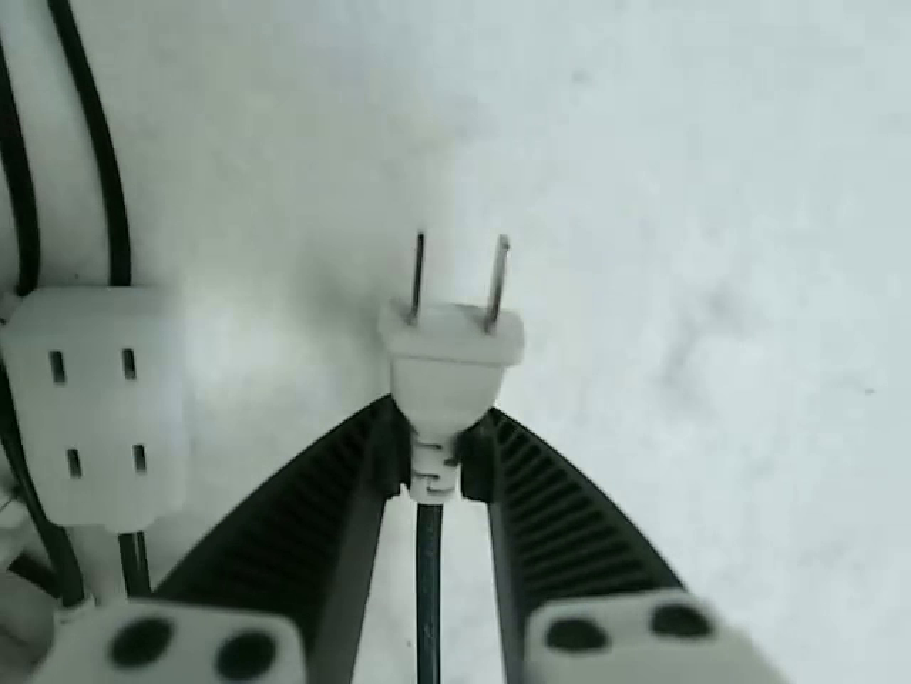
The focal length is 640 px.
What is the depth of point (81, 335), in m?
0.122
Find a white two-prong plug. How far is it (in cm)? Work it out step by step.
Location: (450, 349)
Edges: (391, 376), (521, 352)
Apparent span = √((521 − 391)² + (376 − 352)²) = 132 px
True span ≈ 2.4 cm
Distance = focal length × true span ÷ apparent span = 640 × 2.4 ÷ 132 = 11.6 cm
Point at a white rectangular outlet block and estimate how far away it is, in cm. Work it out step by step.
Location: (93, 364)
Edges: (86, 288), (104, 525)
Apparent span = √((104 − 86)² + (525 − 288)²) = 238 px
True span ≈ 4.9 cm
Distance = focal length × true span ÷ apparent span = 640 × 4.9 ÷ 238 = 13.2 cm
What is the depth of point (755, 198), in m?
0.135
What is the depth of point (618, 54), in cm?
12.5
